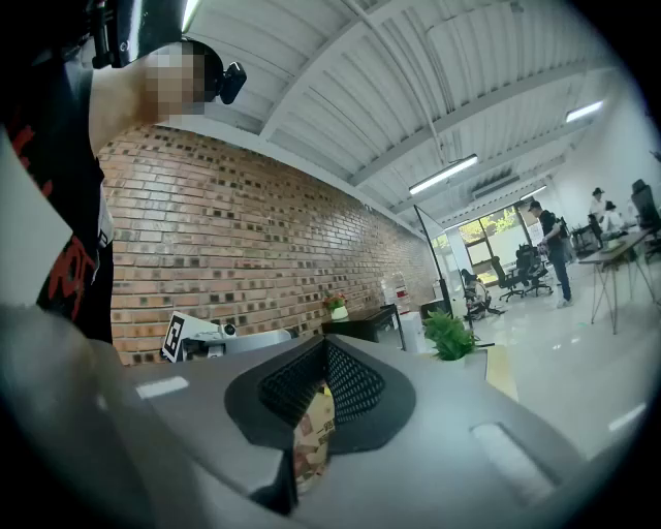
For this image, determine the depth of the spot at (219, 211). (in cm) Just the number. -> 81.0
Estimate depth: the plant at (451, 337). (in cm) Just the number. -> 45.7
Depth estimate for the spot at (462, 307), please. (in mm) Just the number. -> 837
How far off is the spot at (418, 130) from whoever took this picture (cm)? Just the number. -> 163.9
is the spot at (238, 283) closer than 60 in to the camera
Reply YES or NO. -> YES
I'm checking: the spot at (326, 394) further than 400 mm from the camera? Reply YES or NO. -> YES
